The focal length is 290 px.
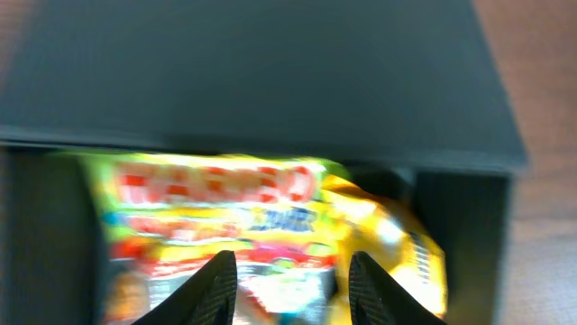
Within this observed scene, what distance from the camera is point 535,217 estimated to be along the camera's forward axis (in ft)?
0.71

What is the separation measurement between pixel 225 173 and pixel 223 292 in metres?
0.09

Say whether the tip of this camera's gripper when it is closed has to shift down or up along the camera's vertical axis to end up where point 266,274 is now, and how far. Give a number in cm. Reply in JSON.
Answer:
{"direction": "down", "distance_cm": 3.2}

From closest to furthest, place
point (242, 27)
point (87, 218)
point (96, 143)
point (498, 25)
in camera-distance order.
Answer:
point (96, 143) → point (242, 27) → point (87, 218) → point (498, 25)

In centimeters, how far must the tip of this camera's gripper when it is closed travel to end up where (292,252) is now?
8.1

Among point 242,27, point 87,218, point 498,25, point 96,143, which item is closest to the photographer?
point 96,143

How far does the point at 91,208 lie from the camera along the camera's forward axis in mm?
159

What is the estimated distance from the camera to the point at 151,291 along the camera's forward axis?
0.550ft

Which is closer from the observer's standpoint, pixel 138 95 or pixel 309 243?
pixel 138 95

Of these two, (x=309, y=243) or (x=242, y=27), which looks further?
(x=309, y=243)

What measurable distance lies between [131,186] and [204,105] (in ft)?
0.27

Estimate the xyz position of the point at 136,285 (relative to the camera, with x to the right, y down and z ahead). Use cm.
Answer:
(-8.8, 7.0, 16.6)

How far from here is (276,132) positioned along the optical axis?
10.7 cm

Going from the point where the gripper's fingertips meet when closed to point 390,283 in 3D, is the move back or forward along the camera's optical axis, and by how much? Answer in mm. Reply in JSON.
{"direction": "back", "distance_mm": 25}

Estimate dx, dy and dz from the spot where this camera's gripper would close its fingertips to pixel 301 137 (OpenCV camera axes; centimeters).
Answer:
(0.5, -4.3, 1.3)

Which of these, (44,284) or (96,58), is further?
(44,284)

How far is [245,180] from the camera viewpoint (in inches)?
6.65

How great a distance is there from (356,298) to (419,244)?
7.9 centimetres

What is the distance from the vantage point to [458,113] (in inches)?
4.80

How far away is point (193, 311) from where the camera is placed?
59mm

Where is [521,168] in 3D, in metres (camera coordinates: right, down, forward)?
(0.097, 0.002, 0.122)

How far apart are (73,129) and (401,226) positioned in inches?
5.73

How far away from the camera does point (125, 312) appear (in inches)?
6.59

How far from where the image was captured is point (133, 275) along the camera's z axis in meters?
0.17

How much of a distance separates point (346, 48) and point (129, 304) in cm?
18.1

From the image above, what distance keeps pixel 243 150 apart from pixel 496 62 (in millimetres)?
201

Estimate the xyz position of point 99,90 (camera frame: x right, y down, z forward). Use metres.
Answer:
(-0.067, -0.025, 0.101)
